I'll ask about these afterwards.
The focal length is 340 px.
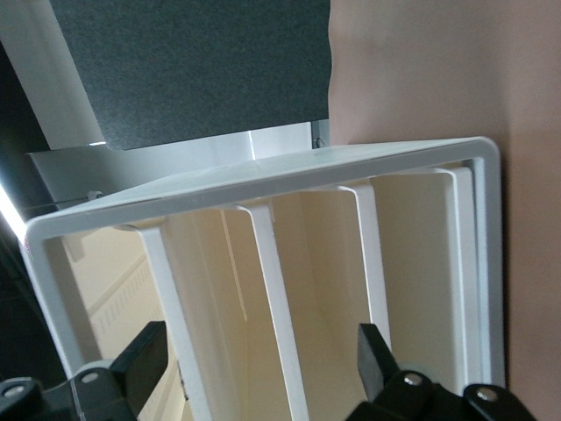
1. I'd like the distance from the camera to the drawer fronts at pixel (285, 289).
8.7 inches.
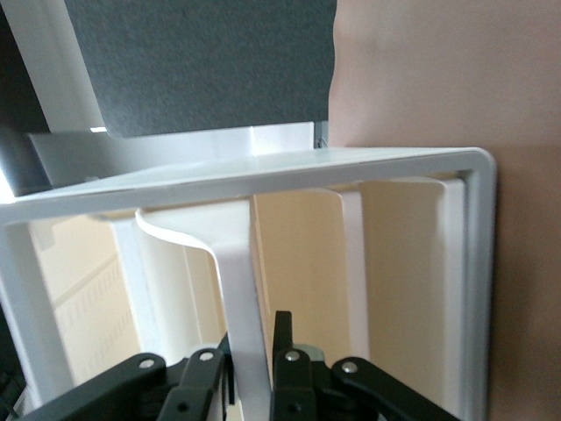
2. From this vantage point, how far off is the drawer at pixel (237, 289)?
4.9 inches.
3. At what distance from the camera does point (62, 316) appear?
8.7 inches.
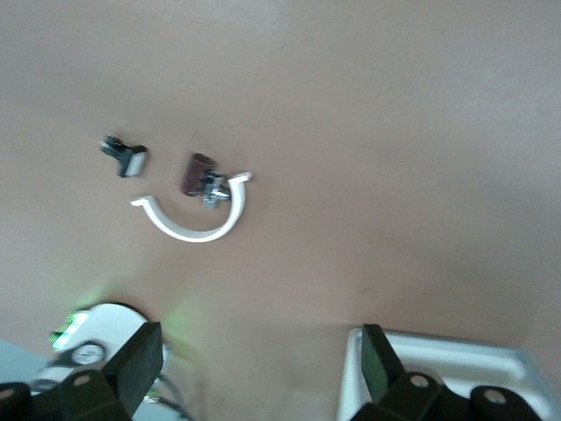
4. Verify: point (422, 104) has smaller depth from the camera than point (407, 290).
Yep.
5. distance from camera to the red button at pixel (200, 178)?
19.5 inches.
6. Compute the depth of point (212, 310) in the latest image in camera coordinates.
24.8 inches.
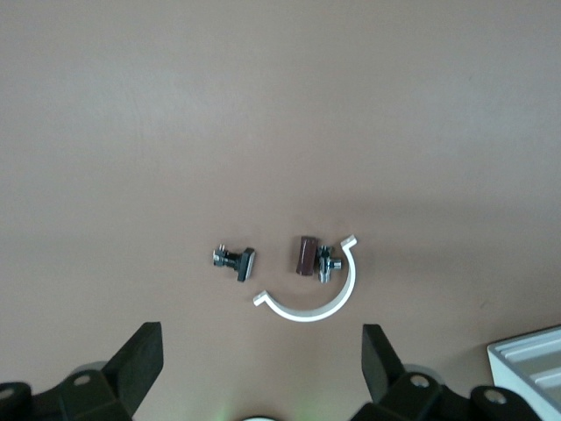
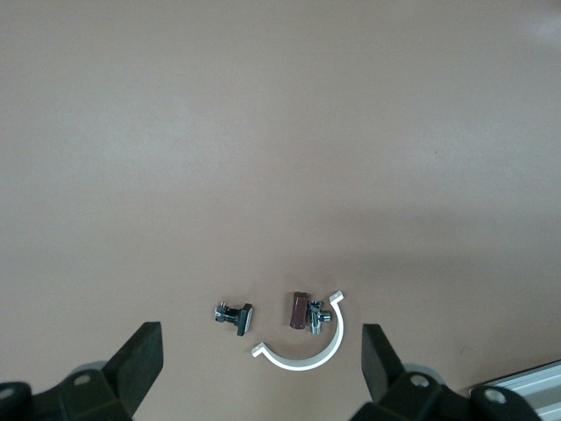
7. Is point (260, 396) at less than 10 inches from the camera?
Nope.
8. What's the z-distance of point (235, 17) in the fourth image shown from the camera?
19.4 inches.
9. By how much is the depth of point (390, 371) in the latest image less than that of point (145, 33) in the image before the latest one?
14.9 inches.
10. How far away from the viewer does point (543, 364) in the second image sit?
7.3 inches.
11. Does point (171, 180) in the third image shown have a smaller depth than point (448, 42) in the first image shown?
Nope.
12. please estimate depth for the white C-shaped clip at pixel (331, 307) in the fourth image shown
22.4 inches.
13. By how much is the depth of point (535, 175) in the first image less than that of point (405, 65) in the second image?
4.6 inches.
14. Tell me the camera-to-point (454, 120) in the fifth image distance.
23.6 inches.
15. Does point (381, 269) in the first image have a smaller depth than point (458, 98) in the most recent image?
Yep.
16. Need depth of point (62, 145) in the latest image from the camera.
22.9 inches.
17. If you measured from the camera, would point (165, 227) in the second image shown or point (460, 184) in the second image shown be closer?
Point (165, 227) in the second image shown.
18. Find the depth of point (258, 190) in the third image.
20.4 inches.
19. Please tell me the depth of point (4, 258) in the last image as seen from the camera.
23.6 inches.
